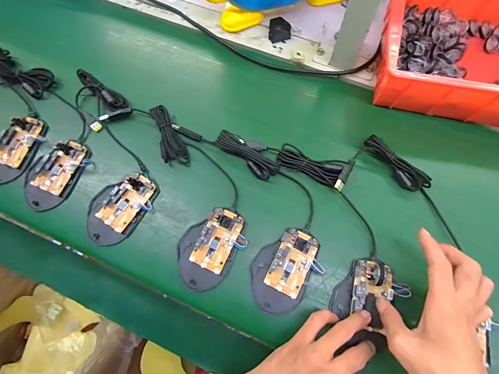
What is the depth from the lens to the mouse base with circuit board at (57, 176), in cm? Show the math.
Edge pixels: (80, 143), (31, 208)
Physical span parallel to the image plane ≈ 11.8 cm
Span in the image = sqrt((80 - 31)^2 + (208 - 143)^2) = 81 px
Focal length ≈ 280 px
Distance from the camera = focal length * physical span / span in the image = 280 * 11.8 / 81 = 40.8 cm
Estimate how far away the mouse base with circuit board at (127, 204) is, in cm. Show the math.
Edge pixels: (145, 174), (92, 241)
Physical span parallel to the image plane ≈ 11.8 cm
Span in the image = sqrt((145 - 92)^2 + (241 - 174)^2) = 85 px
Distance from the camera = focal length * physical span / span in the image = 280 * 11.8 / 85 = 38.9 cm
